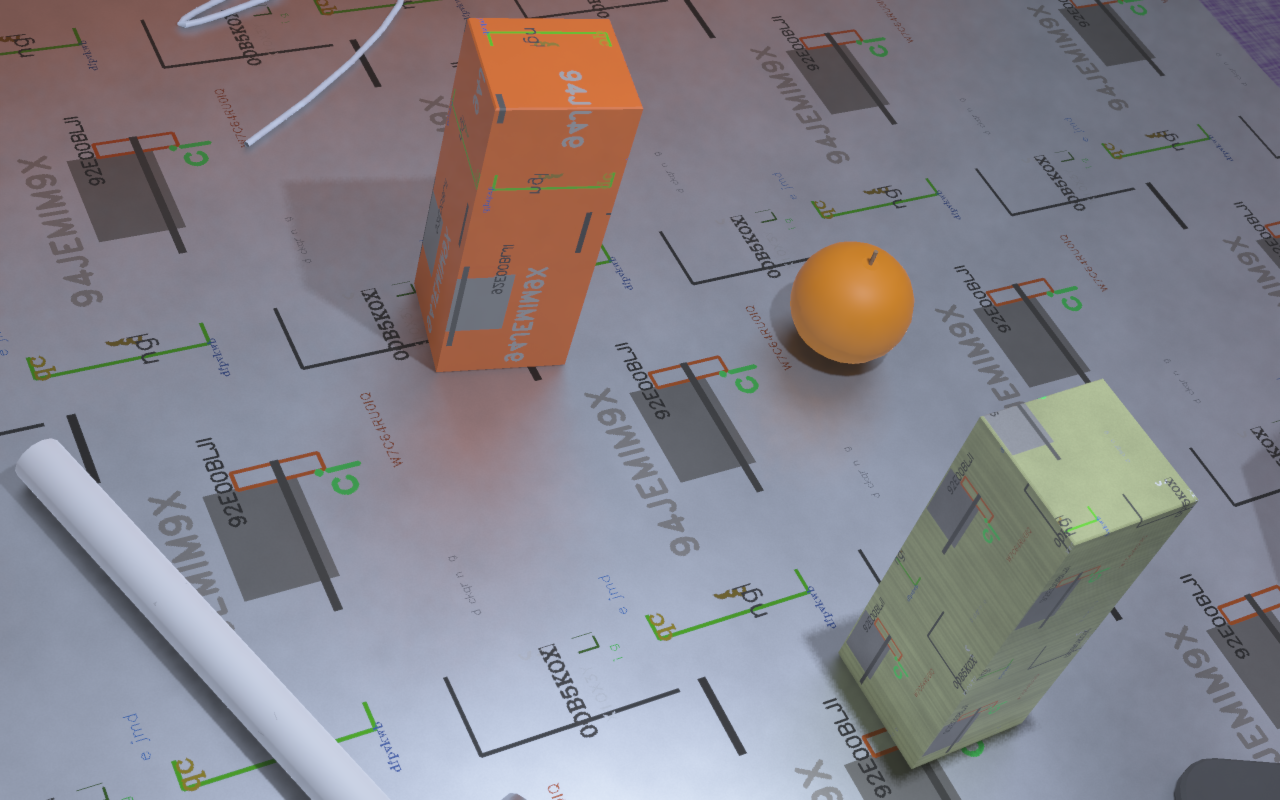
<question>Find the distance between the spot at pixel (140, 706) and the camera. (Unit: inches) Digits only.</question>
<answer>32.0</answer>
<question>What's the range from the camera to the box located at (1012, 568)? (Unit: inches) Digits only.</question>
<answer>30.6</answer>
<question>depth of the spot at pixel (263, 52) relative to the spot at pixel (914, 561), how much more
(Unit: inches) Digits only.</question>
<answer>10.4</answer>
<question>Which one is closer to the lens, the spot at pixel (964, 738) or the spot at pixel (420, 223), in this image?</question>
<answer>spot at pixel (964, 738)</answer>
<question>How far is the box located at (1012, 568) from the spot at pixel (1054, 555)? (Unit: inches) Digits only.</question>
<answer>1.2</answer>
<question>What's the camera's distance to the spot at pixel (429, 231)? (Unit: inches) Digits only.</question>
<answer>38.2</answer>
